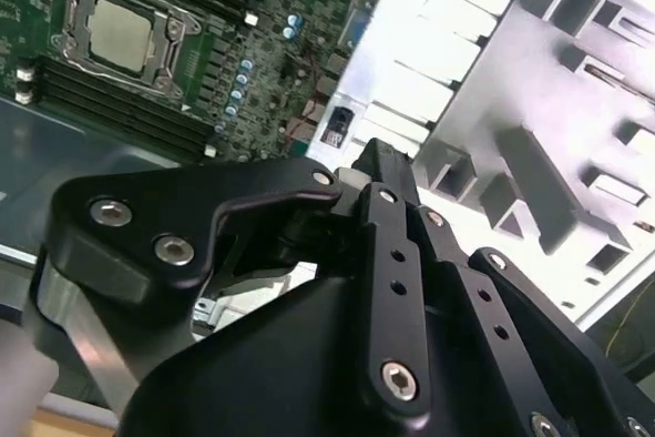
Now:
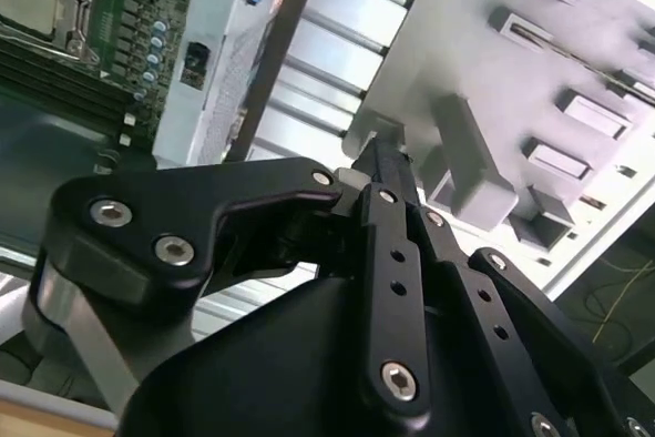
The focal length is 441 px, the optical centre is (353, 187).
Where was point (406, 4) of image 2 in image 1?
[479, 42]
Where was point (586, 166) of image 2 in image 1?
[644, 194]
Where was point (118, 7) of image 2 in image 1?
[206, 46]
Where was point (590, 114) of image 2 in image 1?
[651, 146]
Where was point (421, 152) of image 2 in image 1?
[484, 179]
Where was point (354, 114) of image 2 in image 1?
[421, 144]
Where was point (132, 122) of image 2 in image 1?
[212, 154]
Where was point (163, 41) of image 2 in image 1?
[247, 78]
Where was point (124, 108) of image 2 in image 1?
[205, 140]
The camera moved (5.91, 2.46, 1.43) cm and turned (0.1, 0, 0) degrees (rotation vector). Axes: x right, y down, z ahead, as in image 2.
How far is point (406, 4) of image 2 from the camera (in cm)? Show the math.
Match in image 1: (479, 42)
Lens distortion: small
Without the rotation = (479, 42) rotated by (-0.1, 0, 0) degrees = (479, 43)
Shift in x = 479 - 406 = 73 px
Pixels from centre = 479 - 353 = 126 px
Depth = (focal length * move right - pixels from centre * move ahead) / shift = (441 * 5.91 - 126 * 1.43) / 73 = (2606.31 - 180.18) / 73 = 2426.13 / 73 = 33.2 cm
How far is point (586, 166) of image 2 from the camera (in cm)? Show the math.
Match in image 1: (644, 194)
Lens distortion: small
Without the rotation = (644, 194) rotated by (-0.1, 0, 0) degrees = (644, 195)
Shift in x = 644 - 586 = 58 px
Pixels from centre = 644 - 353 = 291 px
Depth = (focal length * move right - pixels from centre * move ahead) / shift = (441 * 5.91 - 291 * 1.43) / 58 = (2606.31 - 416.13) / 58 = 2190.18 / 58 = 37.8 cm
